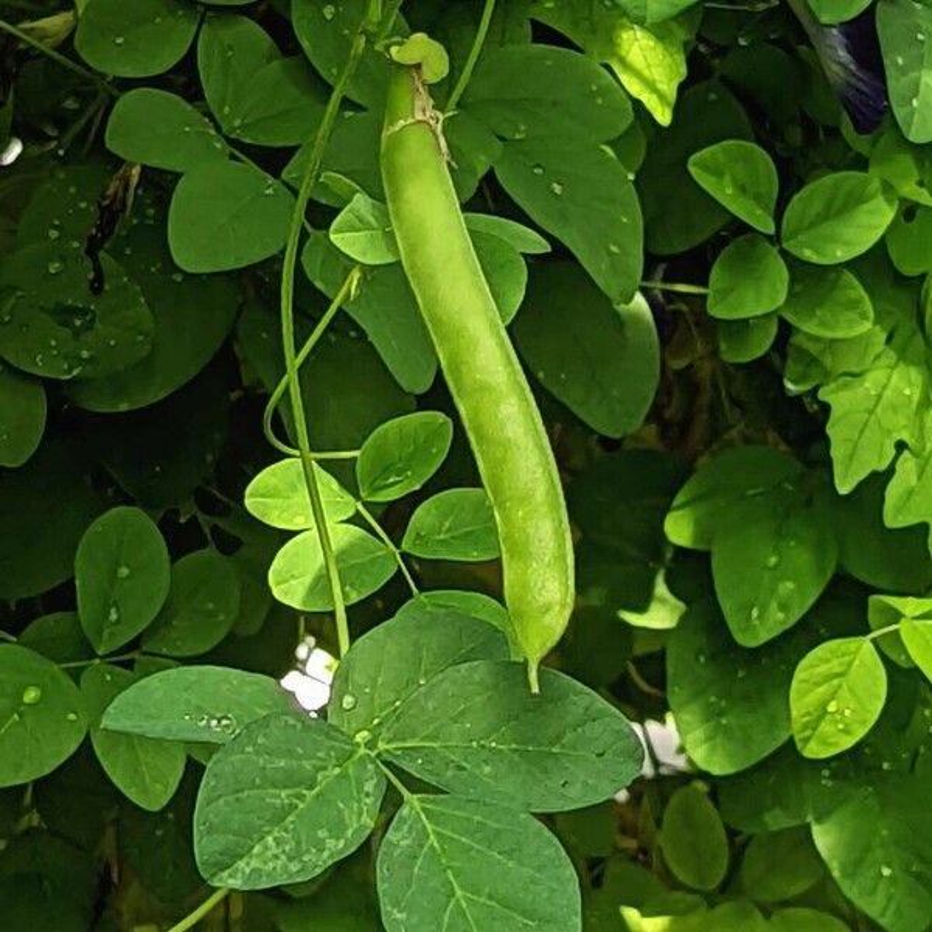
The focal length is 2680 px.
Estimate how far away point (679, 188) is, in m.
0.627
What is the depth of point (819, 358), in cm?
61.1
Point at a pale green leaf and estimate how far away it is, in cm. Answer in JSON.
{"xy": [283, 803], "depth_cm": 43.1}
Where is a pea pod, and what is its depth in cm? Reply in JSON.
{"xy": [479, 368], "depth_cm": 44.8}
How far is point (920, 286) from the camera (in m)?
0.616
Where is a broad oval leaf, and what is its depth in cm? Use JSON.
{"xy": [513, 738], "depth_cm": 45.6}
